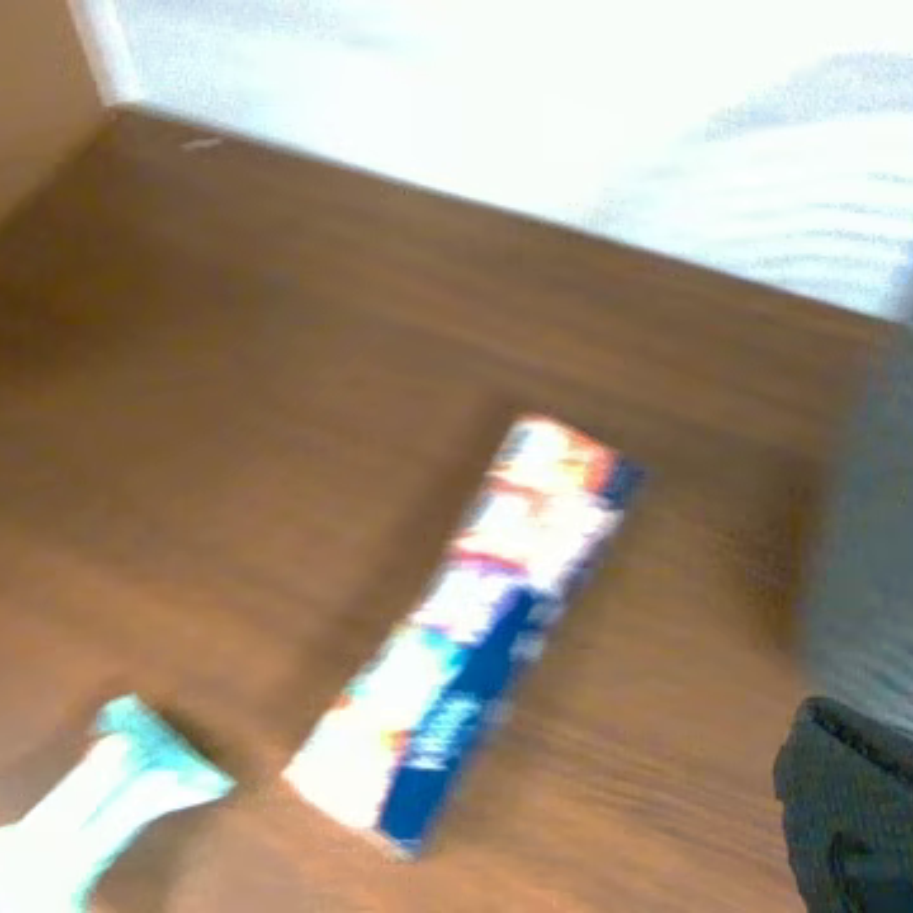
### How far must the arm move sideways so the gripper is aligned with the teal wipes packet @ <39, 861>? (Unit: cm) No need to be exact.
left by 17

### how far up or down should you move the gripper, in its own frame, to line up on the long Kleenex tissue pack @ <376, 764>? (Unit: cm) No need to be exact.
down by 26

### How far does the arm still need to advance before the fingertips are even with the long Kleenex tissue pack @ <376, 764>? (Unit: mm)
242

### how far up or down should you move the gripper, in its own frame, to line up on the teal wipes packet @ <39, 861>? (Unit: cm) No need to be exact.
down by 30

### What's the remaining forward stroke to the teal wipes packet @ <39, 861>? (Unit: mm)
213

